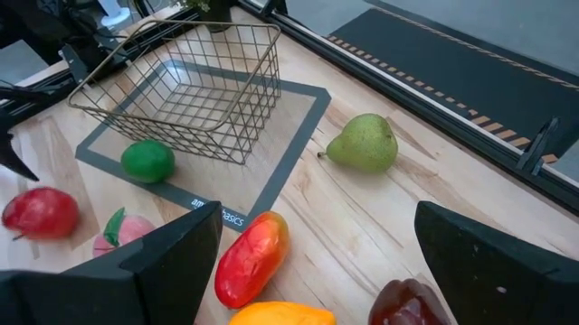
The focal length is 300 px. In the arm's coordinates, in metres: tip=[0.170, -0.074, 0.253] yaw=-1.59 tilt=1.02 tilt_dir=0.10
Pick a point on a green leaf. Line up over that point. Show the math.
Green leaf: at (113, 225)
Where the gripper would land: below the picture
Gap right in the picture ≈ -0.262 m
Gap up in the picture ≈ 0.102 m
Picture right, in the arm's axes = (cos(yaw), sin(yaw)) = (cos(-1.59), sin(-1.59)) = (-0.019, -1.000)
Picture up, in the arm's axes = (-sin(yaw), cos(yaw)) = (1.000, -0.019)
Move = gap right · picture right + gap up · picture up = -0.262 · (-0.019, -1.000) + 0.102 · (1.000, -0.019) = (0.107, 0.260) m
New position = tip + move = (0.170, -0.074) + (0.107, 0.260) = (0.277, 0.186) m
Length of the move = √(0.107² + 0.260²) = 0.281 m
Lined up before the move (within 0.02 m)? 0.281 ≥ 0.02, so no
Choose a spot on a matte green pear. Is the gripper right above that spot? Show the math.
Matte green pear: at (363, 149)
Where the gripper would land: below the picture
Gap right in the picture ≈ 0.040 m
Gap up in the picture ≈ 0.193 m
Picture right, in the arm's axes = (cos(yaw), sin(yaw)) = (cos(-1.59), sin(-1.59)) = (-0.019, -1.000)
Picture up, in the arm's axes = (-sin(yaw), cos(yaw)) = (1.000, -0.019)
Move = gap right · picture right + gap up · picture up = 0.040 · (-0.019, -1.000) + 0.193 · (1.000, -0.019) = (0.192, -0.044) m
New position = tip + move = (0.170, -0.074) + (0.192, -0.044) = (0.362, -0.118) m
Length of the move = √(0.192² + (-0.044)²) = 0.197 m
Lined up (within 0.02 m)? 0.197 ≥ 0.02, so no
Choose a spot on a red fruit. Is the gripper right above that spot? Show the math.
Red fruit: at (41, 212)
Where the gripper would land: below the picture
Gap right in the picture ≈ -0.384 m
Gap up in the picture ≈ 0.132 m
Picture right, in the arm's axes = (cos(yaw), sin(yaw)) = (cos(-1.59), sin(-1.59)) = (-0.019, -1.000)
Picture up, in the arm's axes = (-sin(yaw), cos(yaw)) = (1.000, -0.019)
Move = gap right · picture right + gap up · picture up = -0.384 · (-0.019, -1.000) + 0.132 · (1.000, -0.019) = (0.139, 0.381) m
New position = tip + move = (0.170, -0.074) + (0.139, 0.381) = (0.309, 0.307) m
Length of the move = √(0.139² + 0.381²) = 0.406 m
Lined up (within 0.02 m)? 0.406 ≥ 0.02, so no
